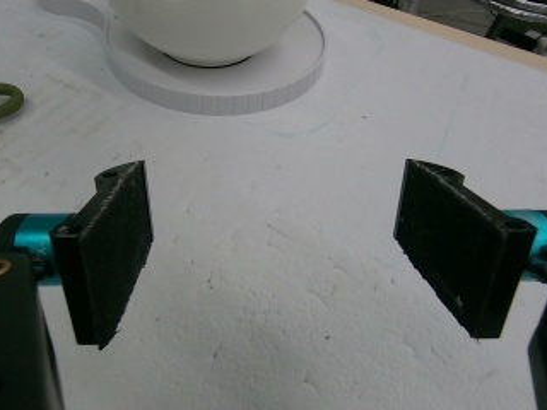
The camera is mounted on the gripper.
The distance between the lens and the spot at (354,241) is nineteen centimetres.
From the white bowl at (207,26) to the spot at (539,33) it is one hundred ninety-six centimetres.
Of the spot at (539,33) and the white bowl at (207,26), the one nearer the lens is the white bowl at (207,26).
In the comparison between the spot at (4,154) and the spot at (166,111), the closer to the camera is the spot at (4,154).
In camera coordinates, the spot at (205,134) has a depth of twenty-three centimetres.
